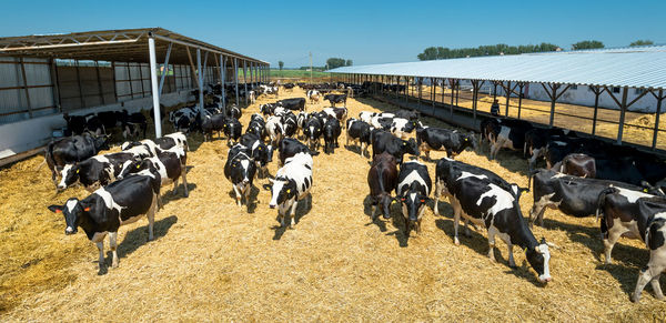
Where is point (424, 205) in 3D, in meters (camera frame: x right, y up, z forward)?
(2.00, -0.97, 8.09)

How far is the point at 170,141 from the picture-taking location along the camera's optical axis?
43.4 feet

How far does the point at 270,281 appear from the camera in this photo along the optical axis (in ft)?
22.2

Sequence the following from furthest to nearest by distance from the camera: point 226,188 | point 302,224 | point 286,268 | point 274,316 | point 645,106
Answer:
point 645,106, point 226,188, point 302,224, point 286,268, point 274,316

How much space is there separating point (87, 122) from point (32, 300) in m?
13.6

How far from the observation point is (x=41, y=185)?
11.5 m

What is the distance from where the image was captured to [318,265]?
728 cm

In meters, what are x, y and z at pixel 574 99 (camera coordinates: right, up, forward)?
(24.56, 6.32, 37.66)

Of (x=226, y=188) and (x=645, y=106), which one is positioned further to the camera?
(x=645, y=106)

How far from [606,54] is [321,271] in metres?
20.3

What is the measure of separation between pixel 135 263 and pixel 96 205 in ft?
4.48

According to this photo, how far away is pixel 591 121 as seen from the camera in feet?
86.0

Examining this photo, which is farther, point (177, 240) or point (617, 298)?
point (177, 240)

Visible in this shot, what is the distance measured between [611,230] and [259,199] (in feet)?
27.6

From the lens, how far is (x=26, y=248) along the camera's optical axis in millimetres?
7906

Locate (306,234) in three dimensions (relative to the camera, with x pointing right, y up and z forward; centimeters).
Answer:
(-61, -171, 862)

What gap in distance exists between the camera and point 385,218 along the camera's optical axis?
8.44m

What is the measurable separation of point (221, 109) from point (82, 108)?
777cm

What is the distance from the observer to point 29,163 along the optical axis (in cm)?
1376

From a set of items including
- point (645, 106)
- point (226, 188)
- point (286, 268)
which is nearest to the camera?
point (286, 268)

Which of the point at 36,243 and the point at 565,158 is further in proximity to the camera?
the point at 565,158

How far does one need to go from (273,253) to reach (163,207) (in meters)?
4.21

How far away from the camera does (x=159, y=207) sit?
390 inches
